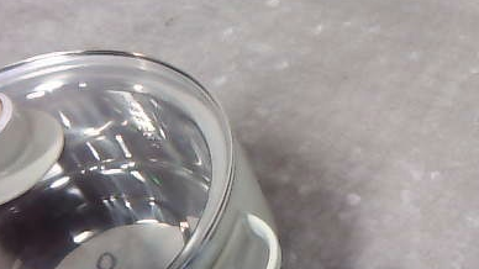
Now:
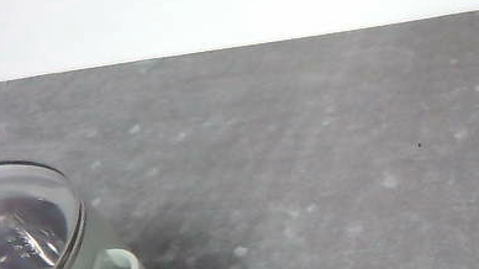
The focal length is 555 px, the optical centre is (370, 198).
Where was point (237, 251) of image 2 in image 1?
[351, 197]
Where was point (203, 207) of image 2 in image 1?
[326, 130]
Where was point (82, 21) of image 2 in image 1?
out of view
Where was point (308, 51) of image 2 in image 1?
out of view
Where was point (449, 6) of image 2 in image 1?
out of view
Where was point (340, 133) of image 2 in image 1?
out of view
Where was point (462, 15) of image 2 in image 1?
out of view
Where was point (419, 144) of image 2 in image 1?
out of view
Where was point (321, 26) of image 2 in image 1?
out of view
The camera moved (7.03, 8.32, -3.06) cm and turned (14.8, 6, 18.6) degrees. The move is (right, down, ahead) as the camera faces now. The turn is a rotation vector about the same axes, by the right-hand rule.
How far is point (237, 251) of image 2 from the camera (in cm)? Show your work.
Match in image 1: (351, 197)
Lens distortion: small
Without the rotation = (351, 197) rotated by (-14.8, -6, -18.6) degrees = (316, 358)
Parallax in y = 358 - 251 = 107 px
Pixels from centre = 358 - 198 = 160 px
Depth = (focal length * move down - pixels from centre * move ahead) / parallax = (555 * 8.32 - 160 * (-3.06)) / 107 = (4617.6 - (-489.6)) / 107 = 5107.2 / 107 = 47.7 cm
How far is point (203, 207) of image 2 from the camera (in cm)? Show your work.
Match in image 1: (326, 130)
Lens distortion: small
Without the rotation = (326, 130) rotated by (-14.8, -6, -18.6) degrees = (271, 299)
Parallax in y = 299 - 207 = 92 px
Pixels from centre = 299 - 198 = 101 px
Depth = (focal length * move down - pixels from centre * move ahead) / parallax = (555 * 8.32 - 101 * (-3.06)) / 92 = (4617.6 - (-309.06)) / 92 = 4926.66 / 92 = 53.6 cm
